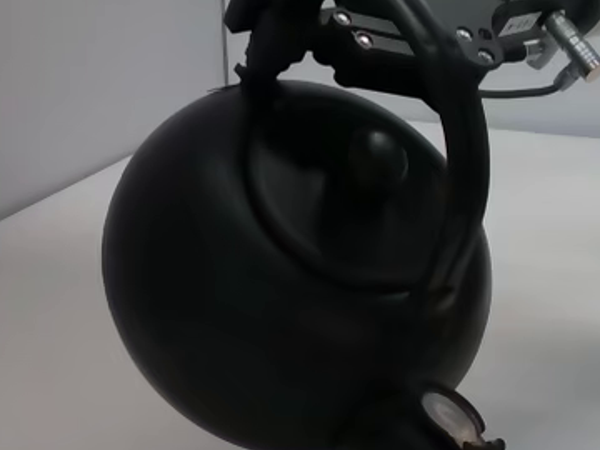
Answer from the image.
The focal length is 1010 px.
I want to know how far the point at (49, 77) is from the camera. 708 mm
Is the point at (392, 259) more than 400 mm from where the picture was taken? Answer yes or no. no
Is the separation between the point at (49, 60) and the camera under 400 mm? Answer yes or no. no
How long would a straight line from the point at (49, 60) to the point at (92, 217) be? 111 mm
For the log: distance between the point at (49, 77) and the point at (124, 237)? 435 mm
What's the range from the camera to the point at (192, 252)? 287 mm
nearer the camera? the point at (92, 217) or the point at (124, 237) the point at (124, 237)
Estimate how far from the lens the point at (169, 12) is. 840 mm
